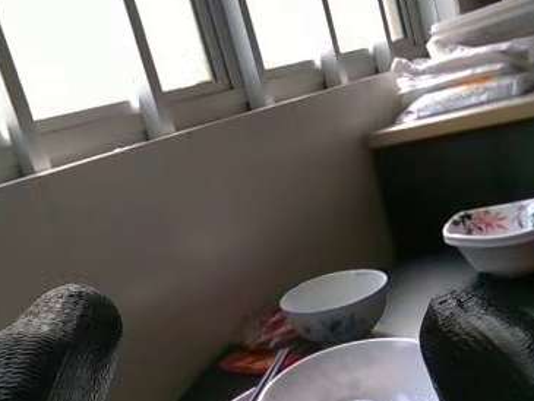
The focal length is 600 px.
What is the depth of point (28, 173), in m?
0.613
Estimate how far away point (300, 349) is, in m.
0.621
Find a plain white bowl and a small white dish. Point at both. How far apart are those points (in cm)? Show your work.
Plain white bowl: pixel (350, 305), depth: about 54.5 cm
Small white dish: pixel (512, 239), depth: about 59.6 cm
Gap across the image: about 18.5 cm
Depth gap = 59.6 - 54.5 = 5.1 cm
Distance = sqrt(gap across the image^2 + depth gap^2) = sqrt(18.5^2 + 5.1^2) = 19.2 cm
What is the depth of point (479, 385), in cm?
8.2
